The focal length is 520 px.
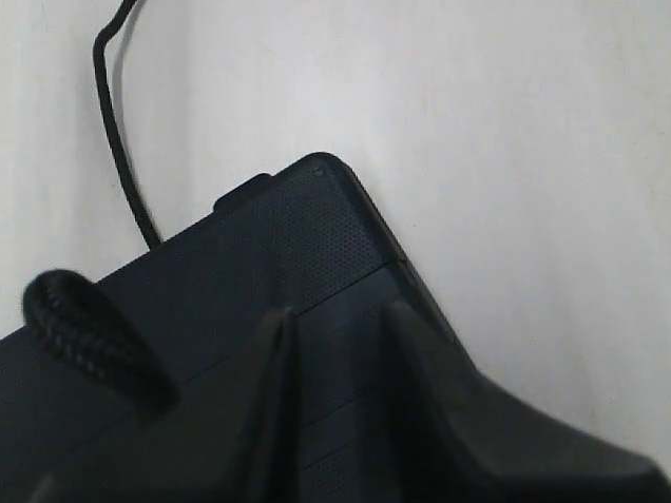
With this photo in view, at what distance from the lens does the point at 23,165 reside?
33.1 cm

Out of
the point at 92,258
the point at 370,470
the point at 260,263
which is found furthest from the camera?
the point at 92,258

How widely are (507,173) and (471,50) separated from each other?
7.6 cm

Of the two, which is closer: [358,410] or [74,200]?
[358,410]

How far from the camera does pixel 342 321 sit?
211 mm

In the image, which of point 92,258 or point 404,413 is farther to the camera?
point 92,258

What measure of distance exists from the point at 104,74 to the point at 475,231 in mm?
251

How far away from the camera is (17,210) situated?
324mm

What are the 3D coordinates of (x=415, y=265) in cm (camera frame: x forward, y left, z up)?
(26.4, -4.0, -0.7)

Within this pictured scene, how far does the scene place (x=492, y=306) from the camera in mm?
251

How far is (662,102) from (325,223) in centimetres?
18.0

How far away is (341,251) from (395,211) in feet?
0.217

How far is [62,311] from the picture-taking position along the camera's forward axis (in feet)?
0.312

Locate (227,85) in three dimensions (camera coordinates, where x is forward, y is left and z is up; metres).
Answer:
(0.312, 0.066, 0.101)

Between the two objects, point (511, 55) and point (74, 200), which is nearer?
point (511, 55)

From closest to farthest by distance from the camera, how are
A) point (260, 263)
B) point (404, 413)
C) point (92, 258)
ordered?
point (404, 413), point (260, 263), point (92, 258)

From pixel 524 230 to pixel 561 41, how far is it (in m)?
0.107

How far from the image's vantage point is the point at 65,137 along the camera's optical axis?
329 mm

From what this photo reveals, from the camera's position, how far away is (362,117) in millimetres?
289

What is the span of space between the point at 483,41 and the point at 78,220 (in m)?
0.257

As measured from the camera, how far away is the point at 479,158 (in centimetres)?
26.9

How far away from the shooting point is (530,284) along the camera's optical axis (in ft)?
0.820

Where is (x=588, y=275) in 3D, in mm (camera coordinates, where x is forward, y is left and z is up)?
(246, -118, -11)
